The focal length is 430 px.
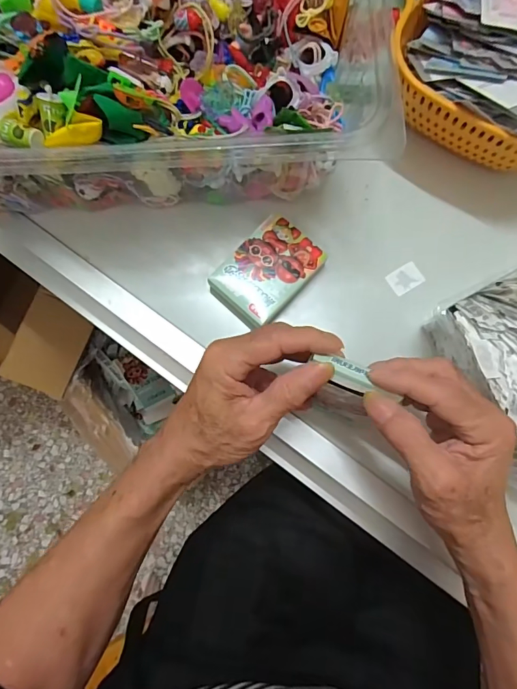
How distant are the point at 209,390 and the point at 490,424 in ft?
0.581

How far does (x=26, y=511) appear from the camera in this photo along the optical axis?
3.247ft

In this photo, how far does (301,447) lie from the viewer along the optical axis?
0.376m

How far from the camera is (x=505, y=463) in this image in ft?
0.874

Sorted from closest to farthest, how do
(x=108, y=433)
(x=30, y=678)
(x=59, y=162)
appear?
(x=30, y=678) → (x=59, y=162) → (x=108, y=433)

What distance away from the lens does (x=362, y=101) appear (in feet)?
1.355

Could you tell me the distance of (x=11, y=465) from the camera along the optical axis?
3.304 feet

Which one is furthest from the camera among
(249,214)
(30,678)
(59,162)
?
(249,214)

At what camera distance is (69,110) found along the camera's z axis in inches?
10.92

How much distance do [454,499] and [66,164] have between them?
1.188 ft

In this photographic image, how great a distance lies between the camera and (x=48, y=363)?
0.793 metres

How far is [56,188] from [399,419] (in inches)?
13.31

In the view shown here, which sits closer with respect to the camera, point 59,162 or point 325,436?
point 59,162

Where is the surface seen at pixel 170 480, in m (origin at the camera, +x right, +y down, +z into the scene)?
(-0.062, 0.095, 0.301)

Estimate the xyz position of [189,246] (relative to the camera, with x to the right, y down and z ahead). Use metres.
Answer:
(-0.068, -0.097, 0.426)

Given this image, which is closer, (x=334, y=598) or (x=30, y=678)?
(x=30, y=678)

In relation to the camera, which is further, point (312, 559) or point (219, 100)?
point (312, 559)

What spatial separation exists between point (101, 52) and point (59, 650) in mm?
399

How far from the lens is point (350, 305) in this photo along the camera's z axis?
40.3 centimetres

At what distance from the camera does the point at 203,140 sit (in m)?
0.304

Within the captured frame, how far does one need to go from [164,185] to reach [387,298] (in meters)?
0.225

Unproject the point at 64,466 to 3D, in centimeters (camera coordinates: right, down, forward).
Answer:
(-45.9, 28.8, 101.6)

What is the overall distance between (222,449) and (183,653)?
0.254 m
